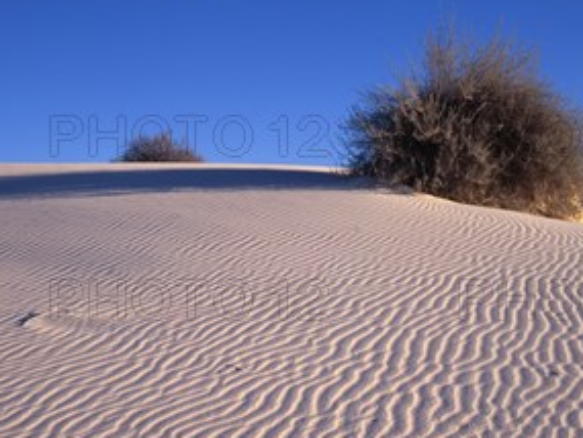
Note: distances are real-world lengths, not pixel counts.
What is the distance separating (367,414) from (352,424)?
0.20 meters

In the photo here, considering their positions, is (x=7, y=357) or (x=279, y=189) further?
(x=279, y=189)

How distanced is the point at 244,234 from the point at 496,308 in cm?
424

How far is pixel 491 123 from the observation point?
1609 cm

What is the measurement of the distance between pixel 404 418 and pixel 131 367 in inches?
88.8

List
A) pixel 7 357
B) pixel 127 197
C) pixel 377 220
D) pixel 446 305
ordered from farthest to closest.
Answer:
1. pixel 127 197
2. pixel 377 220
3. pixel 446 305
4. pixel 7 357

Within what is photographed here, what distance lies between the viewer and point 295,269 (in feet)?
30.6

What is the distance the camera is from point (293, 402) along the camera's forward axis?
5.68 metres

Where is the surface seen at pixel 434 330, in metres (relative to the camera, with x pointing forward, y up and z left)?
(7.30, -1.04, -1.33)

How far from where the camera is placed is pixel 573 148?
16.7 meters

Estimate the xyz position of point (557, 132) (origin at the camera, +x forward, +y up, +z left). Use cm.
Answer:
(1619, 179, -546)

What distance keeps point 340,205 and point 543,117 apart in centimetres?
566

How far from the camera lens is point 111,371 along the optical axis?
6.19 m

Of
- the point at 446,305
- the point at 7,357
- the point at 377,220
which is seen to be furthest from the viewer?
the point at 377,220

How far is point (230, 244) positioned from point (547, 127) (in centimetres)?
849

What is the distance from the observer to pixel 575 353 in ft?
22.2

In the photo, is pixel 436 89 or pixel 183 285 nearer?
pixel 183 285

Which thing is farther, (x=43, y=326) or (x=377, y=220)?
(x=377, y=220)

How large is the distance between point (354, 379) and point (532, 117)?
454 inches

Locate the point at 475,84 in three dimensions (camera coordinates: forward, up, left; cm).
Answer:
(1618, 277, -380)

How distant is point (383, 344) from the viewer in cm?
690

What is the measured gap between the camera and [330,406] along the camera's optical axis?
562 centimetres

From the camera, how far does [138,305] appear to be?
7.92m
